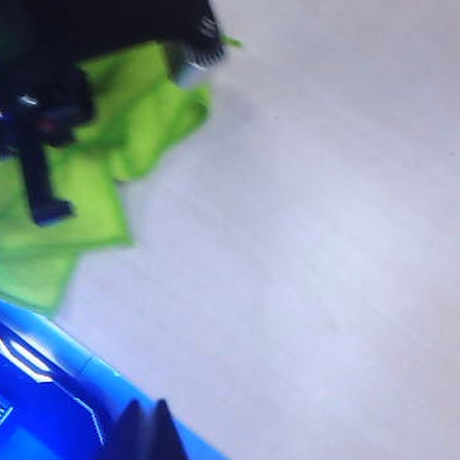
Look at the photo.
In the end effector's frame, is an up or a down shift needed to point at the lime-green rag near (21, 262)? down
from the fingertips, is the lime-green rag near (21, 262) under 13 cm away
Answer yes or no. no
